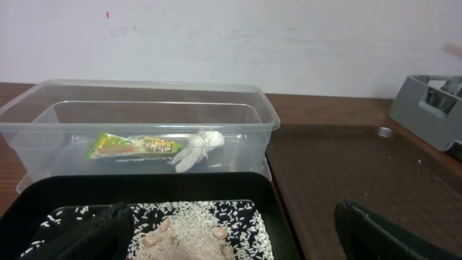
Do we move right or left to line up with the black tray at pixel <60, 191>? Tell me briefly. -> Looks like left.
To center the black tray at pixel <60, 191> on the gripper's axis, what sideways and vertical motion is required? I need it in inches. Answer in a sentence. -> In the end effector's frame, pointing the fingers straight at the black tray at pixel <60, 191> calls for a shift of 7.6in to the left and 4.1in down.
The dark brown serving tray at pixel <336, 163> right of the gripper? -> yep
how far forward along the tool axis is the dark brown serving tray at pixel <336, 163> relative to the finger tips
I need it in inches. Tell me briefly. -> Estimated 9.9in.
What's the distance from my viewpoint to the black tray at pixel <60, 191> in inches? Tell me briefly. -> 10.3in.
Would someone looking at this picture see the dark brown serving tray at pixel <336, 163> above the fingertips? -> Yep.
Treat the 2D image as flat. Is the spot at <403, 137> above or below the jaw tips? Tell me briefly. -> In the 2D image, the spot at <403, 137> is above the jaw tips.
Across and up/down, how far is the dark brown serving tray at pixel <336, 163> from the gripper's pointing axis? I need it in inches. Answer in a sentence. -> The gripper should go 6.7in to the right and 5.8in down.
